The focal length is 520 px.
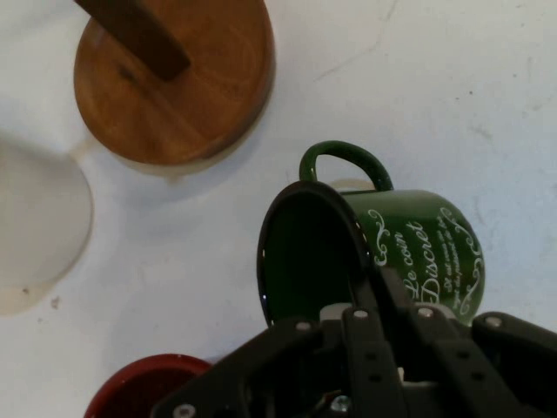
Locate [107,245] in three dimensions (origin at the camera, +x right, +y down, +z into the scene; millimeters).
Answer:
(-122, 26, 376)

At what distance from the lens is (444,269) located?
0.651ft

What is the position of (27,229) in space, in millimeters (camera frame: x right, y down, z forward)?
(-147, 12, 311)

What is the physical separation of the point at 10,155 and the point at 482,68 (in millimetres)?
281

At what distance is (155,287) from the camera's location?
1.182ft

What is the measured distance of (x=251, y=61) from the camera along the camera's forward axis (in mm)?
349

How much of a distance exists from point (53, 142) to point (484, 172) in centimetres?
30.6

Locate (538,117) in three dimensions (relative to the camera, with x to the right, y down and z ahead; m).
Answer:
(0.148, -0.052, 0.303)

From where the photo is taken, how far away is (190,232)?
358 millimetres

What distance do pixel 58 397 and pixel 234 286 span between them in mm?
151

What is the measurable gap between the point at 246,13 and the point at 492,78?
6.37 inches

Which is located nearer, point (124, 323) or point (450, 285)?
point (450, 285)

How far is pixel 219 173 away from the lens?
35.8cm

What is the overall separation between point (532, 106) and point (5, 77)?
15.01 inches

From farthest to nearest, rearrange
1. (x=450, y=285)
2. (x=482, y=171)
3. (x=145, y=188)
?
1. (x=145, y=188)
2. (x=482, y=171)
3. (x=450, y=285)

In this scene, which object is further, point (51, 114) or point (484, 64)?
point (51, 114)

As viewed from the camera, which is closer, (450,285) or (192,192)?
(450,285)

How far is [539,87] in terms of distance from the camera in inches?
12.01

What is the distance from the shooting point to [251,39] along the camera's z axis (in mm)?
350

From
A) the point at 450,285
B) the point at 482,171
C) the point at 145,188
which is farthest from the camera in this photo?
the point at 145,188

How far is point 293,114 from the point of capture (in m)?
0.346

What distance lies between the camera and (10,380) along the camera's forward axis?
0.383 meters

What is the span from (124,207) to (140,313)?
76mm
